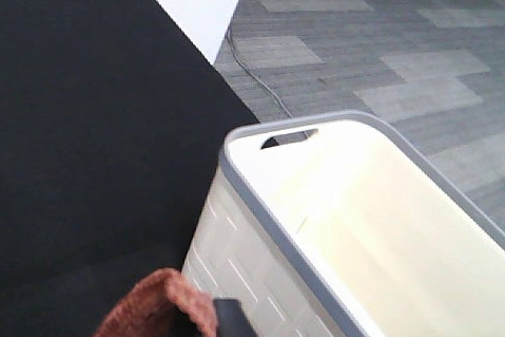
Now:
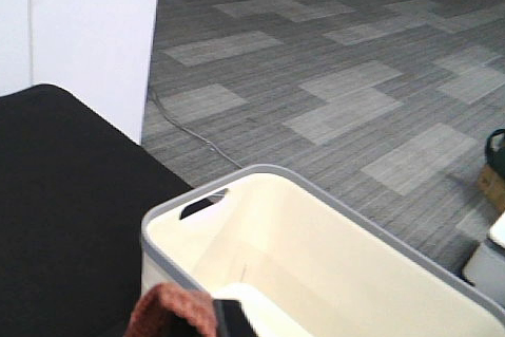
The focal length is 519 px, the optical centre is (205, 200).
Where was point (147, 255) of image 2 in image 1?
[222, 173]
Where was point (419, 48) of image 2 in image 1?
out of view
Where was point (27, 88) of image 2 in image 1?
out of view
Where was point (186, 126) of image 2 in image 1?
[254, 72]
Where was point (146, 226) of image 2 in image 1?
[228, 144]
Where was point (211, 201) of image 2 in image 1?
[295, 138]
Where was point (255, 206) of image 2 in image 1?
[337, 156]
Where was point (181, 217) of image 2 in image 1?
[263, 146]
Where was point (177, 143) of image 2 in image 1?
[242, 87]
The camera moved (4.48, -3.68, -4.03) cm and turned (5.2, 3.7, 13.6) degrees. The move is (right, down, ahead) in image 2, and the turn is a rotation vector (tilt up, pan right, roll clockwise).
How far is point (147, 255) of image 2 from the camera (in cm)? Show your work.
Match in image 1: (222, 173)
Lens distortion: small
Corrected for the turn = (222, 173) rotated by (-5.2, -3.7, -13.6) degrees = (188, 220)
Parallax in x = 188 - 147 = 41 px
Pixels from centre = 188 - 205 = -17 px
Depth = (focal length · move right - pixels from centre · move ahead) / parallax = (519 · 4.48 - (-17) · (-4.03)) / 41 = (2325.12 - 68.51) / 41 = 2256.61 / 41 = 55.0 cm
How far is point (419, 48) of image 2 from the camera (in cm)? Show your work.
Match in image 1: out of view, so can't triangulate
Depth ≈ 393.8 cm
